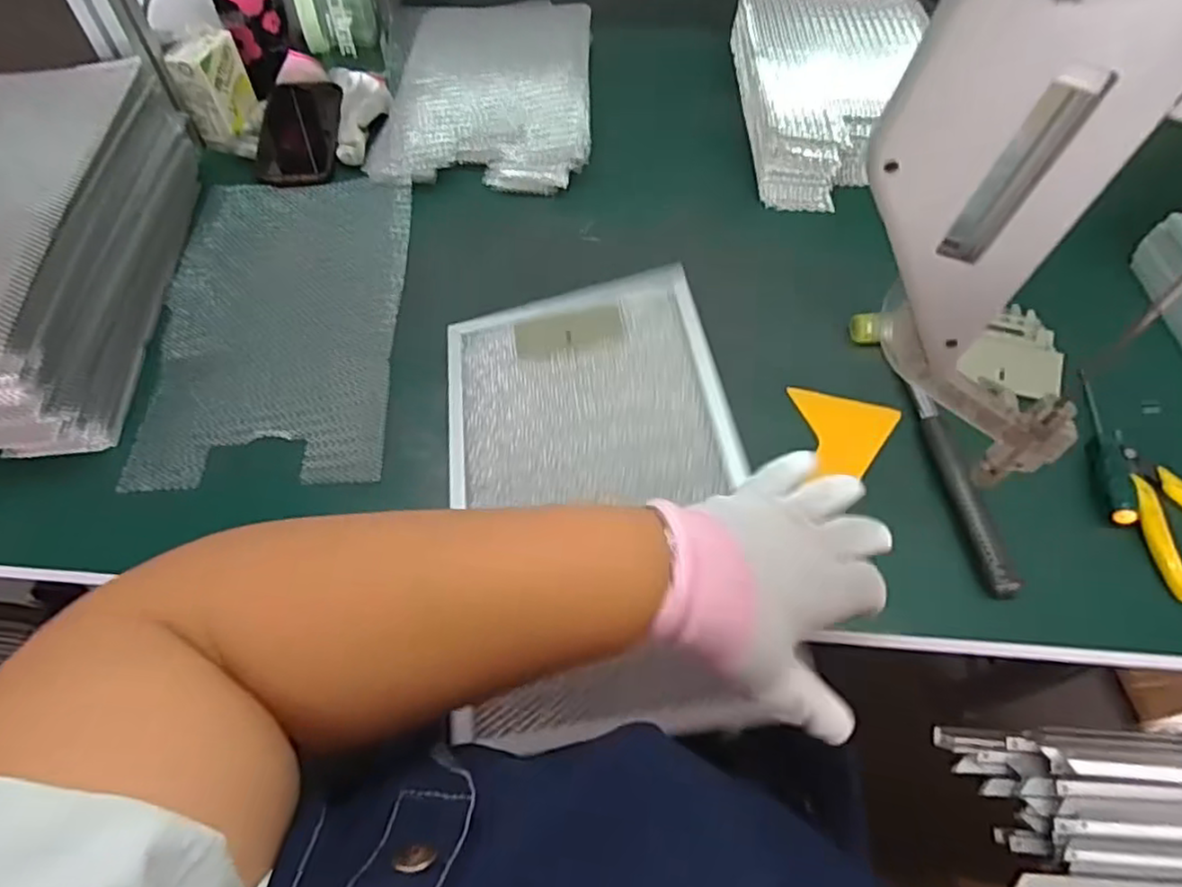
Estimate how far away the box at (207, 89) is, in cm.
71.6
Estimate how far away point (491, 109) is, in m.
0.734
